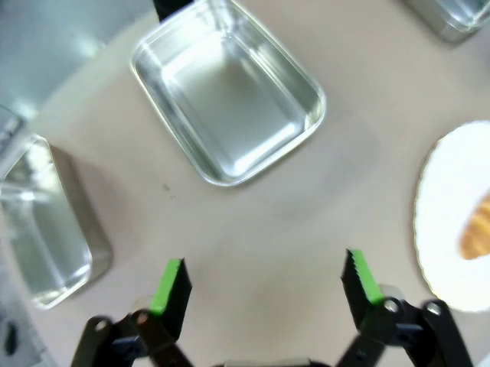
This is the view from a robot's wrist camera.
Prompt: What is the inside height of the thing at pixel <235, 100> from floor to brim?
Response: 5.3cm

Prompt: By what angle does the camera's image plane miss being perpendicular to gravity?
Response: 10 degrees

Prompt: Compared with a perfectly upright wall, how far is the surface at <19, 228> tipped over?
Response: 5 degrees

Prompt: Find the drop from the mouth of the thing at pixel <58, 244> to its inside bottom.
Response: 5.0cm

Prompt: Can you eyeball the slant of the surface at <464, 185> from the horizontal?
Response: 3 degrees

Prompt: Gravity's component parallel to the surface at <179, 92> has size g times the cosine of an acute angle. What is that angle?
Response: 87 degrees

